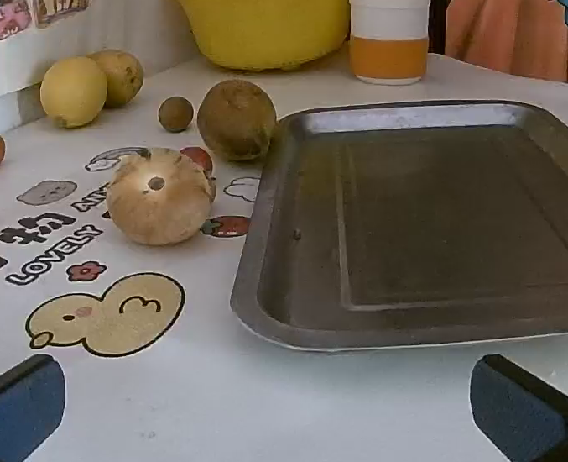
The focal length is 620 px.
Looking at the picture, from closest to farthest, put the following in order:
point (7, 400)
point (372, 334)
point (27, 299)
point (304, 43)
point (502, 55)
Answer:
1. point (7, 400)
2. point (372, 334)
3. point (27, 299)
4. point (304, 43)
5. point (502, 55)

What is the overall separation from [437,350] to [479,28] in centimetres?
80.6

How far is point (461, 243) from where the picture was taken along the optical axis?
0.299 m

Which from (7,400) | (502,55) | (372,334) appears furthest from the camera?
(502,55)

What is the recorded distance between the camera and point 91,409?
20.3 centimetres

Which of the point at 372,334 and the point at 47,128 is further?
the point at 47,128

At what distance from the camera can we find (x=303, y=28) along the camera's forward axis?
60.3cm

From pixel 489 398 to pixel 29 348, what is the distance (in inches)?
7.25

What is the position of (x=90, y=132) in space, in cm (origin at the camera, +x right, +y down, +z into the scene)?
(-15.6, -7.9, 48.6)

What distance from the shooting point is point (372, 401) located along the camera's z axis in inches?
8.17

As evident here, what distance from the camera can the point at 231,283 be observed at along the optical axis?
27.8 cm

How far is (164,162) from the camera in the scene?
0.979ft

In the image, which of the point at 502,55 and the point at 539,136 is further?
the point at 502,55

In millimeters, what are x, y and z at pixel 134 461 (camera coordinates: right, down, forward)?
(-46, 73, 184)

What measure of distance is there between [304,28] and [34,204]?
35.2 cm

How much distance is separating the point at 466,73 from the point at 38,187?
46.8cm

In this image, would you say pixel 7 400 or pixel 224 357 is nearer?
pixel 7 400

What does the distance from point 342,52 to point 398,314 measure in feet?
1.741

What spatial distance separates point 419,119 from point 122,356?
1.045ft

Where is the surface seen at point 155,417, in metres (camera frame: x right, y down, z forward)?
(-0.043, 0.063, 0.201)

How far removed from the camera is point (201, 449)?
0.189 metres

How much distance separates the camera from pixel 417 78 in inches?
23.90

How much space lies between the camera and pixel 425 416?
19.9 centimetres
